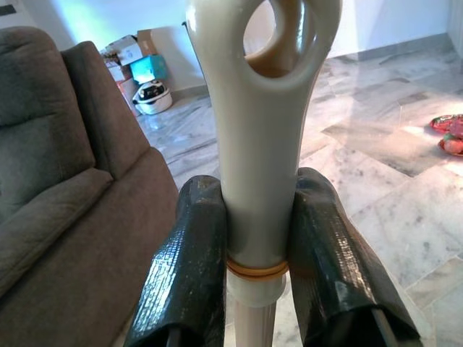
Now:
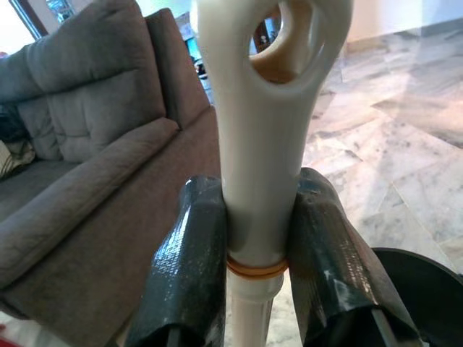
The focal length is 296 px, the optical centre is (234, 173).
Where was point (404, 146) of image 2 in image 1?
[358, 175]
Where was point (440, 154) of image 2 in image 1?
[392, 183]
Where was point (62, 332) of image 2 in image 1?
out of view
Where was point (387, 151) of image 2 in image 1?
[342, 181]
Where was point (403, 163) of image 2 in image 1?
[358, 195]
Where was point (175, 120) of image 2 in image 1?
[107, 170]
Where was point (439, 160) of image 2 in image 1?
[392, 189]
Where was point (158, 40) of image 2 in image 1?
[80, 78]
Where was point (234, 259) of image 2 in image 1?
on the gripper
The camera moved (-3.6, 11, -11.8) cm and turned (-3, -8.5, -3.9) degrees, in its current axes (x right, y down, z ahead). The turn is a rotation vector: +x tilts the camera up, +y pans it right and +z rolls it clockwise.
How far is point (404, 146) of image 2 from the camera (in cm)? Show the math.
In image 1: (358, 175)
Lens distortion: small
Corrected for the turn = (358, 175) rotated by (3, 8.5, 3.9) degrees = (414, 170)
Disparity in y = 170 − 146 = 24 px
Pixels from centre = 170 − 173 = -3 px
Depth = (focal length × move down − pixels from centre × move ahead) / disparity = (296 × 11 − (-3) × (-11.8)) / 24 = (3256 − 35.4) / 24 = 3220.6 / 24 = 134.2 cm
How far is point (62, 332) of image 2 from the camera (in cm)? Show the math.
In image 1: out of view, so can't triangulate
Estimated depth ≈ 81.5 cm
